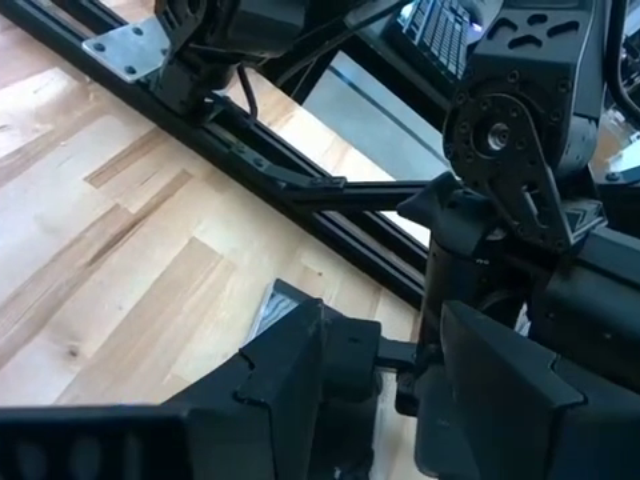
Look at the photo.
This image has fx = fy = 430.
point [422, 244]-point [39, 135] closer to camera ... point [39, 135]
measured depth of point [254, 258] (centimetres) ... 37.4
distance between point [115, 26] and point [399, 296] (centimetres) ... 37.6
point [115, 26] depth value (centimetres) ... 41.2
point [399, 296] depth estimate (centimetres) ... 44.4
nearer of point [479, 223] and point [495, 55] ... point [495, 55]
